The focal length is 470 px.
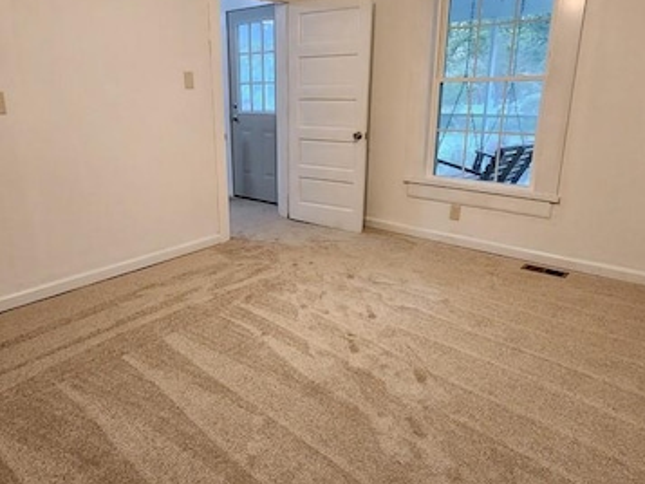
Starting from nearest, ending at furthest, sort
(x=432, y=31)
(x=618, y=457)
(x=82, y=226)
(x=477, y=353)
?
(x=618, y=457), (x=477, y=353), (x=82, y=226), (x=432, y=31)

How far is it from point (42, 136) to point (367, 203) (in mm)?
2627

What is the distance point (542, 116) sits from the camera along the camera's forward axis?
10.5 ft

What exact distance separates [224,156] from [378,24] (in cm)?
164

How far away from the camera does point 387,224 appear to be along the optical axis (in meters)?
4.17

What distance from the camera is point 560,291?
2953 mm

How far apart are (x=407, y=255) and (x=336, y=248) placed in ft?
1.81

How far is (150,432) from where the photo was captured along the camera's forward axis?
1695 millimetres

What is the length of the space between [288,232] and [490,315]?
2.02 m

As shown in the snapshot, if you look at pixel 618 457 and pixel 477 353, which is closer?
pixel 618 457

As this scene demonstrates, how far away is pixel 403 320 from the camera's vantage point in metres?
2.57

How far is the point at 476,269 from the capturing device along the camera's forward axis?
3.30 meters

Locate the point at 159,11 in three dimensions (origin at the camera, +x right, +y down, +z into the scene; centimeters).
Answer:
(-107, -152, 300)

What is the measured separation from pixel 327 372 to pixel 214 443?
603mm

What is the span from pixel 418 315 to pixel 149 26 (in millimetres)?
2474

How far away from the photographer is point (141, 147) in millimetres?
3096

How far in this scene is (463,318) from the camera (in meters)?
2.60

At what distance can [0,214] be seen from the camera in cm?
251

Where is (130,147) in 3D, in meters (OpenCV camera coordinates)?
(-1.28, -0.63, 3.04)

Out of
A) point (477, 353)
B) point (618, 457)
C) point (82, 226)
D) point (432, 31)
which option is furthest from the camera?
point (432, 31)

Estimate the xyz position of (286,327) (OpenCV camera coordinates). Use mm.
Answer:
(-195, 449, 2457)

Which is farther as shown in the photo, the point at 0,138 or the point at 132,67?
the point at 132,67

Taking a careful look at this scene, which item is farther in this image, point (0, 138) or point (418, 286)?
point (418, 286)
